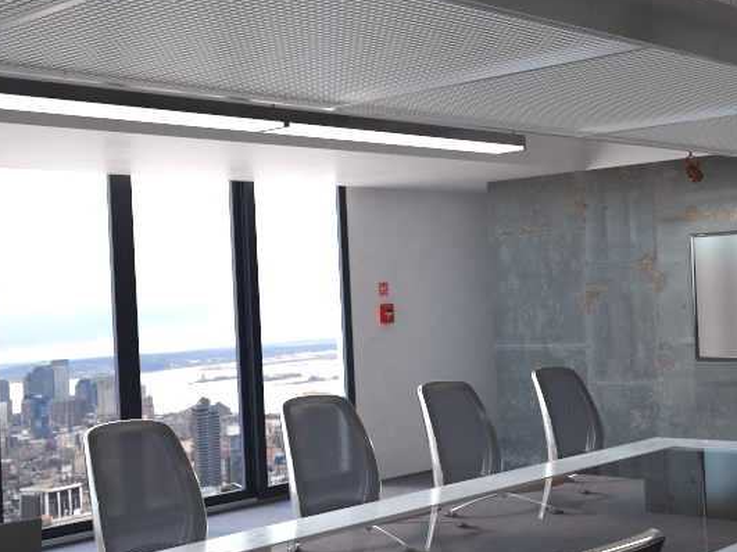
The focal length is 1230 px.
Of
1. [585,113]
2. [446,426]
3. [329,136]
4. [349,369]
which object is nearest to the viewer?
[585,113]

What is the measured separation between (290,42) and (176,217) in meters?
6.03

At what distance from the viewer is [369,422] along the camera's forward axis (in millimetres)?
10644

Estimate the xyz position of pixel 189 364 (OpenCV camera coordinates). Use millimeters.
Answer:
(-1358, 670, 9355)

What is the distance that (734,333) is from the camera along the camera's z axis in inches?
351

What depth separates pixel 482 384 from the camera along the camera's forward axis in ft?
38.8

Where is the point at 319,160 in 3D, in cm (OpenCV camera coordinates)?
(-33, -78, 835)

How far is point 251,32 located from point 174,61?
0.43 meters

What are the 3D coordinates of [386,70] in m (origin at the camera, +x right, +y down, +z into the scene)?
(0.06, -0.65, 3.92)

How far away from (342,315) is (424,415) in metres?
4.66

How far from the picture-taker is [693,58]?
396 centimetres

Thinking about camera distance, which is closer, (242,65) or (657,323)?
(242,65)

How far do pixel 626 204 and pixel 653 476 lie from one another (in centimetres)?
456

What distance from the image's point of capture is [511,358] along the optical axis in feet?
34.3

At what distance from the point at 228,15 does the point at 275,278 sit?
6.91 meters

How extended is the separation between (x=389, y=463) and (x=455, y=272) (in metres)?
1.97

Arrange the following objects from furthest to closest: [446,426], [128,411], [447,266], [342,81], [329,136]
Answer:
[447,266] → [128,411] → [329,136] → [446,426] → [342,81]

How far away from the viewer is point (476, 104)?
472cm

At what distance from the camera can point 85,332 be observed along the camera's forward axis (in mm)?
8696

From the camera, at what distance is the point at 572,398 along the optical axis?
6733 mm

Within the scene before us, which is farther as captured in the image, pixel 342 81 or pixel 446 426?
pixel 446 426

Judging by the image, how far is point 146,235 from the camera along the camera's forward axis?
9115 mm

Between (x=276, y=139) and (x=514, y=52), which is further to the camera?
(x=276, y=139)
